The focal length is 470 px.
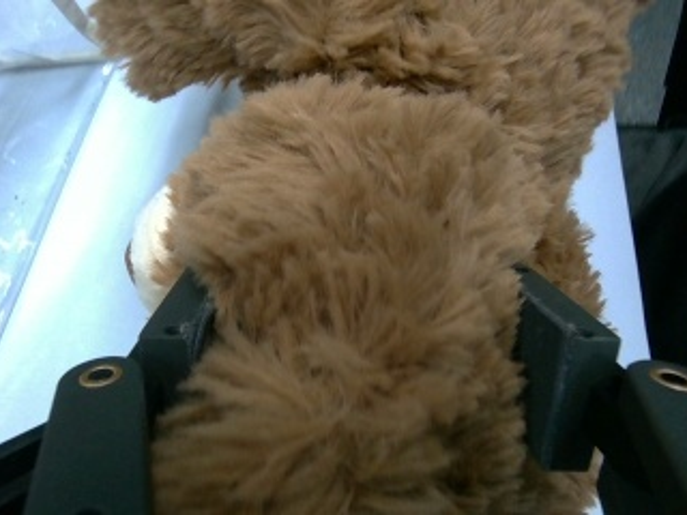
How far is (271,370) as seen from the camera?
0.073m

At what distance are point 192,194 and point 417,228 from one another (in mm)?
42

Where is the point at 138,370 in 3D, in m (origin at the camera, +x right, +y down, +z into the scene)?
(-0.030, 0.017, 0.066)

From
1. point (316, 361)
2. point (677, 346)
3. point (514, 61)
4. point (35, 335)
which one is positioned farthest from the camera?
point (677, 346)

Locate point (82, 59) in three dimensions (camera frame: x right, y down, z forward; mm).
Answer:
(-179, -136, 307)

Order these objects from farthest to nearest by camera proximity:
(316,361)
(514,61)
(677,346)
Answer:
(677,346), (514,61), (316,361)

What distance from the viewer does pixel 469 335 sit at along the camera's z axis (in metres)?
0.077

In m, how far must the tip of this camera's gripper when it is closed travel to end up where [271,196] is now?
0.039

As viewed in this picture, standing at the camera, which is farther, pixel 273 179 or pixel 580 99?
pixel 580 99

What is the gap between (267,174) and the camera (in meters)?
0.086

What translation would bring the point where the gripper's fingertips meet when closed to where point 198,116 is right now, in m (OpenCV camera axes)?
(-0.089, -0.091, 0.158)

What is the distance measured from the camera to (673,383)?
0.067 metres

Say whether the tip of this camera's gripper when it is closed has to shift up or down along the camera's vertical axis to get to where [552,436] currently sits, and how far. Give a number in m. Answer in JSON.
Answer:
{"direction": "down", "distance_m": 0.020}

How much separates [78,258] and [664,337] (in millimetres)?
316

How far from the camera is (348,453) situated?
6.9cm

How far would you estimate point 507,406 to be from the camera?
0.259ft

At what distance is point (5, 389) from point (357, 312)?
0.222m

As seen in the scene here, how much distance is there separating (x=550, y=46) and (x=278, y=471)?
0.359 feet

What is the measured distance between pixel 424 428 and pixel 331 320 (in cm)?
2.2

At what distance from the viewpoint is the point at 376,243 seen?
3.16 inches

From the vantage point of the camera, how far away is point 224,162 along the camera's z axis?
0.089 meters

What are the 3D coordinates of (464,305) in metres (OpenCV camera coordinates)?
(0.020, 0.008, 0.078)

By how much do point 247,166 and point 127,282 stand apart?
0.559 feet

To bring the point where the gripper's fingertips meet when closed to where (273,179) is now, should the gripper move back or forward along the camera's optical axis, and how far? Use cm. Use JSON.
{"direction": "back", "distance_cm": 2.8}

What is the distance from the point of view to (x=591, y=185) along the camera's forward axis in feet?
0.703

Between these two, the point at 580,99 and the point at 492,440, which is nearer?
the point at 492,440

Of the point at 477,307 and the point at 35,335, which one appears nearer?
the point at 477,307
